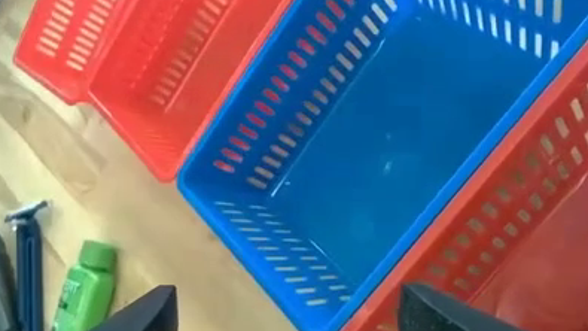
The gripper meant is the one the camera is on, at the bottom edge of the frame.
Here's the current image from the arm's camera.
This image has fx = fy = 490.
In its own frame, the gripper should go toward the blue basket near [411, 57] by 6.8 cm right and 5.2 cm up.
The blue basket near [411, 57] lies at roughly 23.7 cm from the camera.
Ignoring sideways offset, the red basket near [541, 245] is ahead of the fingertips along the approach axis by 8.1 cm.
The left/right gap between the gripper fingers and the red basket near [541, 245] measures 10.4 cm right.
